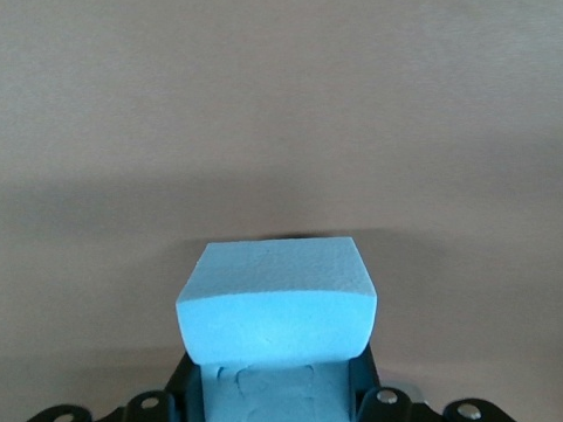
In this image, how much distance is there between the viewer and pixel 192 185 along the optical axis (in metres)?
0.22

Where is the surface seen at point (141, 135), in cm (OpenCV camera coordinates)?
(-6.7, -3.6, 21.9)

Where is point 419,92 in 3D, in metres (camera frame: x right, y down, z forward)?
(0.064, -0.054, 0.203)

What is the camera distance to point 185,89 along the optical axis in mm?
213

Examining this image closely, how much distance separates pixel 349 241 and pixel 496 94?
0.324 ft

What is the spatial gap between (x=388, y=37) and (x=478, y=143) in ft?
0.21

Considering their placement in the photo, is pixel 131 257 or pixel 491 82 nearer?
pixel 491 82

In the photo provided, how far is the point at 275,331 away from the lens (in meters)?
0.13

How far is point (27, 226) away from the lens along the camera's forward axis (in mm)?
233

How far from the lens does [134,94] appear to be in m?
0.21

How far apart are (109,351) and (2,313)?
0.06 metres

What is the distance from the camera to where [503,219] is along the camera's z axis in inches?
8.28

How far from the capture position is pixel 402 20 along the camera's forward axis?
19.7 centimetres

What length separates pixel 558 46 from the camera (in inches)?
7.60

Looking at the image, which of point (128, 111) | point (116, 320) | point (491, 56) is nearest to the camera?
point (491, 56)

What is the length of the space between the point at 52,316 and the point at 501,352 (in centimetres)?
23.0

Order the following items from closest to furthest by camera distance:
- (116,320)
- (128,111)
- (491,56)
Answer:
(491,56) → (128,111) → (116,320)

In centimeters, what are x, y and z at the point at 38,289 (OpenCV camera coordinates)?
(-12.4, 4.0, 23.9)

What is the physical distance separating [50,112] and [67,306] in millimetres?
98

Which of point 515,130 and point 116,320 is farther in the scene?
point 116,320

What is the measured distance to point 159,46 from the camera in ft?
0.69

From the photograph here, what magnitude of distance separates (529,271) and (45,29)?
0.845 feet

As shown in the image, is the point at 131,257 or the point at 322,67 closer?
the point at 322,67
